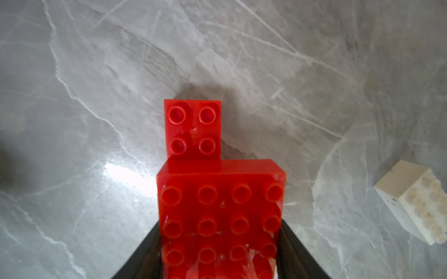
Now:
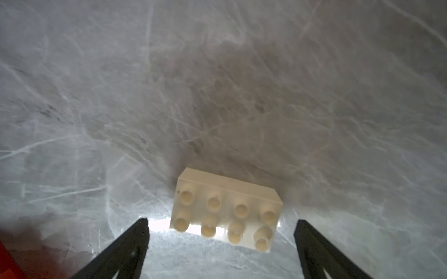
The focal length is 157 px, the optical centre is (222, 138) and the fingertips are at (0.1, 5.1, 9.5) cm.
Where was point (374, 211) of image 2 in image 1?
out of view
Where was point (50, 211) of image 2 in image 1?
[284, 127]
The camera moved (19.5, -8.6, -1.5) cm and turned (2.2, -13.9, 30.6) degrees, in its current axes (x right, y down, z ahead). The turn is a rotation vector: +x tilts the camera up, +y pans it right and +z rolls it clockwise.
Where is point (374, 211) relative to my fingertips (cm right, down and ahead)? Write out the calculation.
In image 1: out of view, so can't triangulate
Estimated depth ≈ 11.1 cm
Right of the camera ≈ 10.8 cm
Down from the camera ≈ 4.8 cm
Offset = (right, down, depth) − fingertips = (10.8, 4.8, 11.1) − (0.1, 5.1, 9.5) = (10.7, -0.3, 1.6) cm
Would closing now pinch that exact spot? no
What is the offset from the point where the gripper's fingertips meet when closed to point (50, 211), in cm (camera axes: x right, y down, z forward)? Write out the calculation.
In image 1: (284, 127)
Lens distortion: small
With the camera's turn undone = (284, 127) rotated by (-2.2, 13.9, -30.6) degrees = (316, 87)
Parallax in x = 316 − 50 = 266 px
Pixels from centre = 316 − 222 = 94 px
Depth = (focal length × move right − pixels from centre × move ahead) ÷ parallax = (157 × 19.5 − 94 × (-1.5)) ÷ 266 = (3061.5 − (-141)) ÷ 266 = 3202.5 ÷ 266 = 12.0 cm
Right of the camera ≈ -13.2 cm
Down from the camera ≈ 5.2 cm
Offset = (right, down, depth) − fingertips = (-13.2, 5.2, 12.0) − (0.1, 5.1, 9.5) = (-13.3, 0.1, 2.5) cm
Would closing now pinch that exact spot? no
